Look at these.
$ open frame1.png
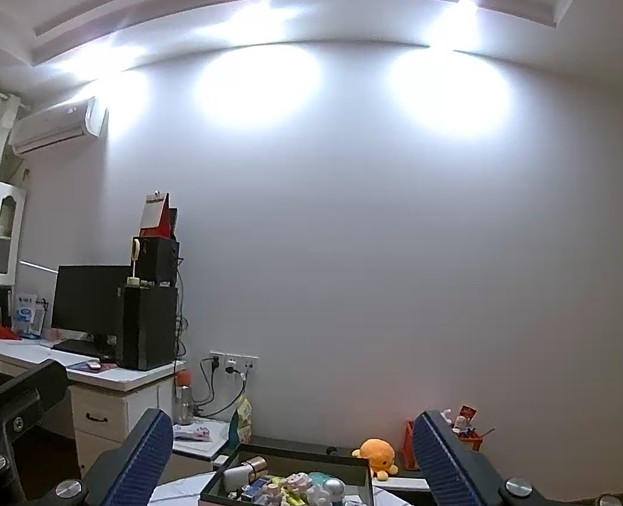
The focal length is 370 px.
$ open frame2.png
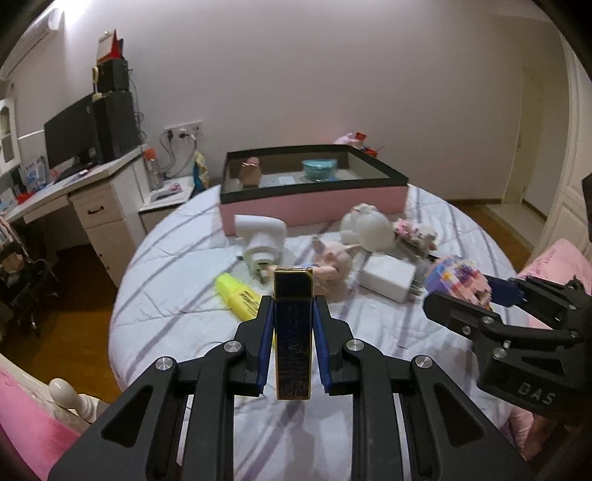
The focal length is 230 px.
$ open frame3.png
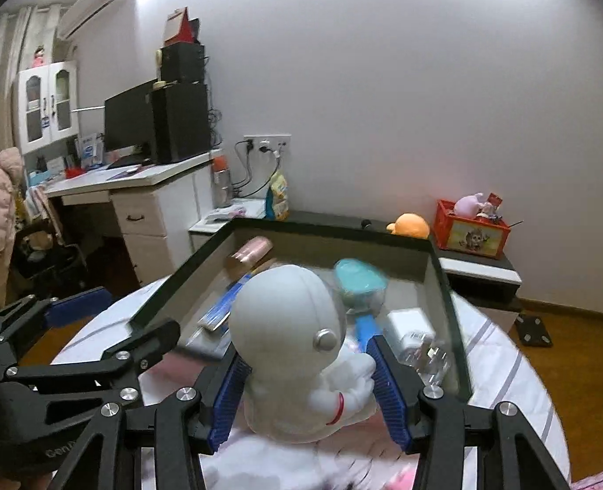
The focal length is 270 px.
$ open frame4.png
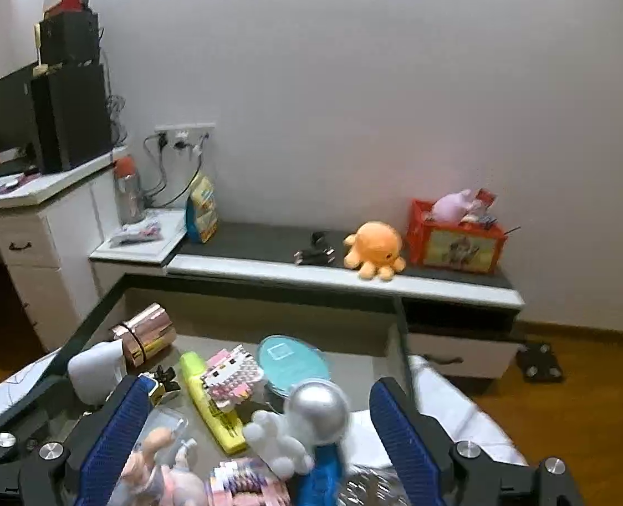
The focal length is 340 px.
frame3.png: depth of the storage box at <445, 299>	0.24 m
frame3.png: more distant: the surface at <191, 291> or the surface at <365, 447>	The surface at <191, 291>
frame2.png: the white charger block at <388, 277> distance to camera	0.20 m
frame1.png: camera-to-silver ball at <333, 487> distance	0.52 m
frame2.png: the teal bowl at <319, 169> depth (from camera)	0.41 m
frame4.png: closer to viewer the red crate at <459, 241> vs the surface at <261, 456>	The surface at <261, 456>
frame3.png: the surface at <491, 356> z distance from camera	0.21 m
